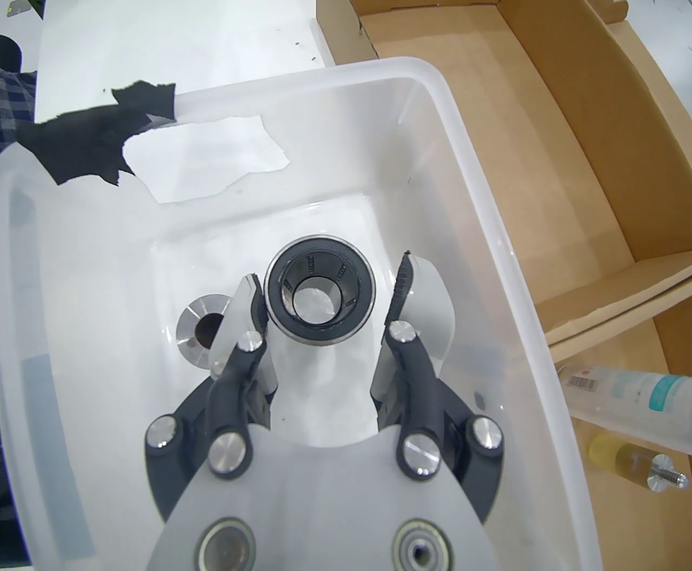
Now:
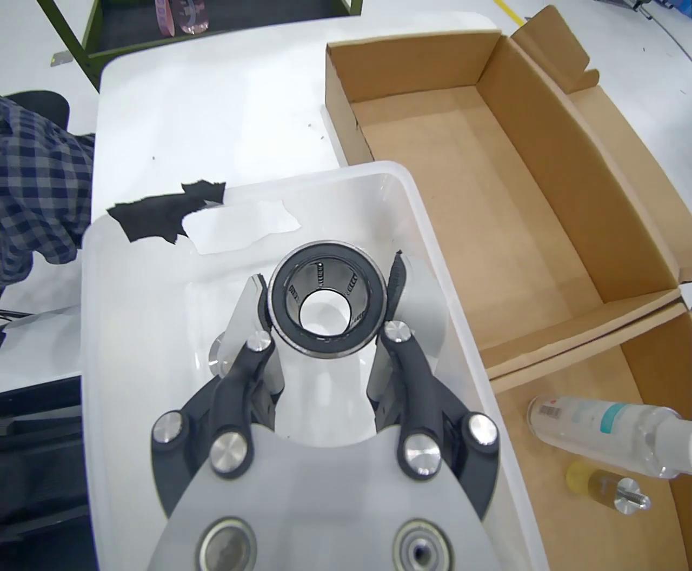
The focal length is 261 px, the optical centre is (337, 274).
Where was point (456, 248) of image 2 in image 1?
hidden
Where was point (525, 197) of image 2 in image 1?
[554, 137]
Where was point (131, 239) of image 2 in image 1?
[57, 179]
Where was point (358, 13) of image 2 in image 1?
out of view
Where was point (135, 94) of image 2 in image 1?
[83, 18]
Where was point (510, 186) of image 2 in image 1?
[538, 124]
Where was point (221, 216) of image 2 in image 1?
[179, 143]
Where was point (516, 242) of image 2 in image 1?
[545, 190]
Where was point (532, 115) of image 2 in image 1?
[566, 38]
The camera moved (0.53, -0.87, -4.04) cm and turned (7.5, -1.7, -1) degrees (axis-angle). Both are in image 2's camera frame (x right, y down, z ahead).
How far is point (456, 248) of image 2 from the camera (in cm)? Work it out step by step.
Same point in image 1: hidden, so can't triangulate
Depth ≈ 25.1 cm
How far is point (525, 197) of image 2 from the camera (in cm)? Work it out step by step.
Same point in image 1: (554, 137)
Lens distortion: too large to triangulate
Depth ≈ 27.3 cm
